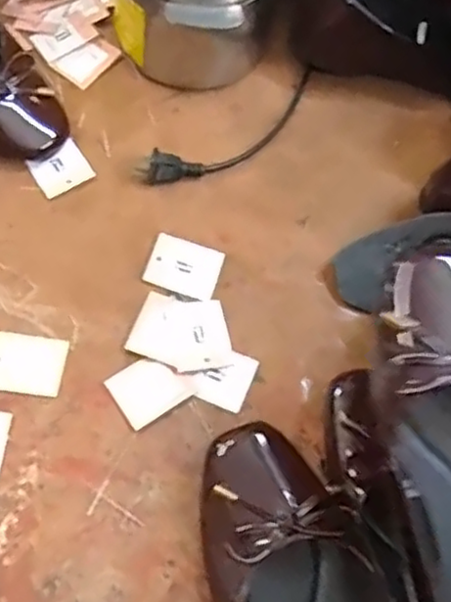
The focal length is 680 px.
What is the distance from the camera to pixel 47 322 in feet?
1.525

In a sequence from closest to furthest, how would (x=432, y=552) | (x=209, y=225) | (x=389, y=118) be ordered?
(x=432, y=552) → (x=209, y=225) → (x=389, y=118)

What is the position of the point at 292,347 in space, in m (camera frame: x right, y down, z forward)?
(0.045, 0.031, 0.474)

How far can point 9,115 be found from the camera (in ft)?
1.608

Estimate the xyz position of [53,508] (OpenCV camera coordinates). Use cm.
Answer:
(-10.4, 12.5, 41.6)

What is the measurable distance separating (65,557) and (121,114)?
1.100 feet

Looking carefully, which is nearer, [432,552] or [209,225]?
[432,552]

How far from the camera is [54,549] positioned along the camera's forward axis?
1.328 feet

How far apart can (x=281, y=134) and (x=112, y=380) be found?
0.245 meters

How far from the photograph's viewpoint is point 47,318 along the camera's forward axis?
46.6 cm

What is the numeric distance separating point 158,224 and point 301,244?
0.108 metres

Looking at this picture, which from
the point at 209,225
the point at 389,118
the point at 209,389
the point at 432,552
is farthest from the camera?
the point at 389,118

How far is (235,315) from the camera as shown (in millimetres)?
481

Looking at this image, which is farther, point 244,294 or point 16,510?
point 244,294

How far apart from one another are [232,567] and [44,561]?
11.3 cm

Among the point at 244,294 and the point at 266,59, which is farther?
the point at 266,59

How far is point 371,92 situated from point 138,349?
0.308 metres

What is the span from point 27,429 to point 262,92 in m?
0.330

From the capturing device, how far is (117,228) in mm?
498

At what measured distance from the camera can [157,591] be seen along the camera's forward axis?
1.326 ft

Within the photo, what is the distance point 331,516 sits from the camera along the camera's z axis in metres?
0.389

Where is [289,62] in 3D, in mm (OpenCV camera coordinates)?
(55, -207, 582)

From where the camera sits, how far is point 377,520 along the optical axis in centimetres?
38.9
